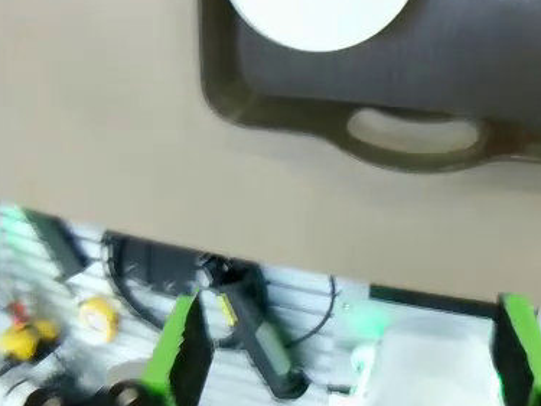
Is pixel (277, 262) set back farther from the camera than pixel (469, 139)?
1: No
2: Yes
2
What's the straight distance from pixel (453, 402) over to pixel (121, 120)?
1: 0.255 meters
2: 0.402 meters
2
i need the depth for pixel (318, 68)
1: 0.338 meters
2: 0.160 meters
1
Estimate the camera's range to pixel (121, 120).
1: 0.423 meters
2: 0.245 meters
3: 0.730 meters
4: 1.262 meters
1
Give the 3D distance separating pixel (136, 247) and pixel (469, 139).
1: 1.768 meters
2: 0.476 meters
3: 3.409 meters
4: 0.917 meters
2
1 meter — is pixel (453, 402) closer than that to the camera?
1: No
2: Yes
2
